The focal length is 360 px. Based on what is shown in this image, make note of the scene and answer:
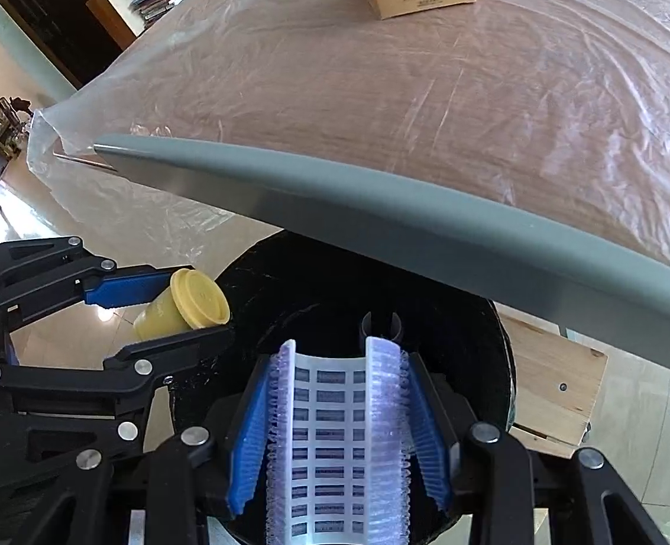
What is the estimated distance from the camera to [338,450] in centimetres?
9.2

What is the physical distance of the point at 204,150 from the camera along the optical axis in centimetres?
12.5

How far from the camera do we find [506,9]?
0.141 meters

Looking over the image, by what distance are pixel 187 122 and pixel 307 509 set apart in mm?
180

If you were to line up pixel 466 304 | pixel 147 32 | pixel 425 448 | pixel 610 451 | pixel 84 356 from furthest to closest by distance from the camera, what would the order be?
pixel 84 356 → pixel 610 451 → pixel 147 32 → pixel 466 304 → pixel 425 448

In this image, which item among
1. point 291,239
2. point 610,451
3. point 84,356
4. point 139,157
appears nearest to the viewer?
point 139,157

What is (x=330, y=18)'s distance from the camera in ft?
0.575

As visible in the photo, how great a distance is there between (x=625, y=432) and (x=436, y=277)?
3.080 feet

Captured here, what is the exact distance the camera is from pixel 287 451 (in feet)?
0.300

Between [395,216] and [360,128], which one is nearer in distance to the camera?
[395,216]

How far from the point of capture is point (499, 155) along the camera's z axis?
4.20 inches

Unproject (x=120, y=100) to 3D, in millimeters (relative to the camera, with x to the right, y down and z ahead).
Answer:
(-159, -128, 215)

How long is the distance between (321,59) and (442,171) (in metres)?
0.094

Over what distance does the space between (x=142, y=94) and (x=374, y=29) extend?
0.163m

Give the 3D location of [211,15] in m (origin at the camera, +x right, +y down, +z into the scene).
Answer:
(-0.108, -0.223, 0.244)

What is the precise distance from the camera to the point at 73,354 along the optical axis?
49.73 inches

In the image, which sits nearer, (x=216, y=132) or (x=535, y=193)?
(x=535, y=193)

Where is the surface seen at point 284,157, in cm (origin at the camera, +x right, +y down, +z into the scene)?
(-1.6, -3.6, 10.8)

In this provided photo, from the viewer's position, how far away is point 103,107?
217 millimetres

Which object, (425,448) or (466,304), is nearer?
(425,448)

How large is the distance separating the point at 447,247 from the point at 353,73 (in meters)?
0.099

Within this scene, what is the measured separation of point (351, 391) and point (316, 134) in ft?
0.309

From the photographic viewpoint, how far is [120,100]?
0.215m
